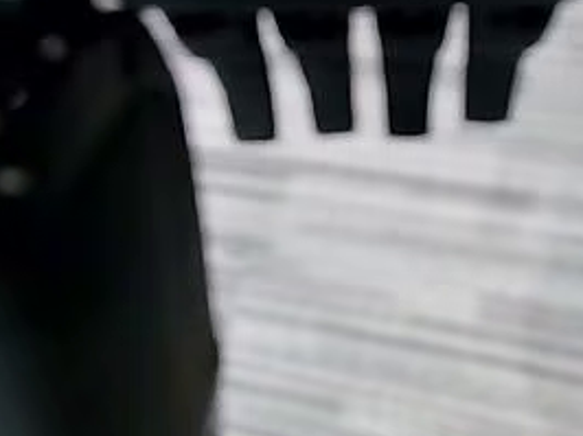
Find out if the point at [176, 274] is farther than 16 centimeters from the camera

No

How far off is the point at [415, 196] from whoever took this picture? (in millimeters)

627

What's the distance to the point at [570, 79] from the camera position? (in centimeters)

58.3

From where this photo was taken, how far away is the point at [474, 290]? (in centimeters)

59.1

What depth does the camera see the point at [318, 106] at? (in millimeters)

140

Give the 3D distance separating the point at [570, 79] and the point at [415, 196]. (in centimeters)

18.5

